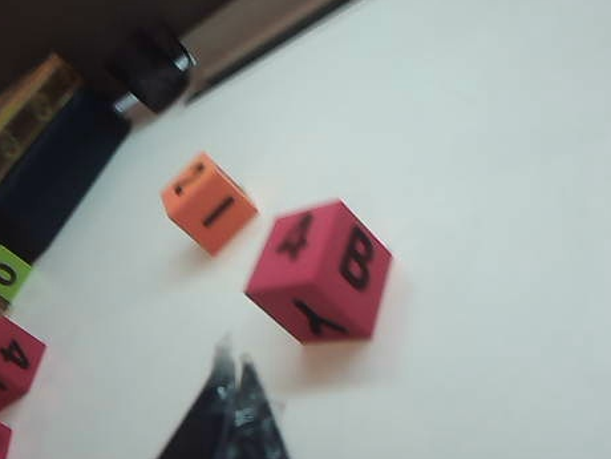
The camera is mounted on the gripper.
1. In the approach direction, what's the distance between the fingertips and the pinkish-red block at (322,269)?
about 6.2 inches
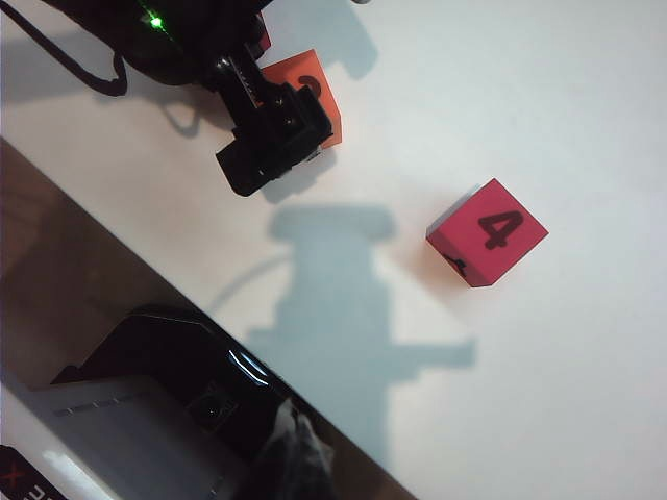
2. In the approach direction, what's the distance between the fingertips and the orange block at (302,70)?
about 10.7 inches
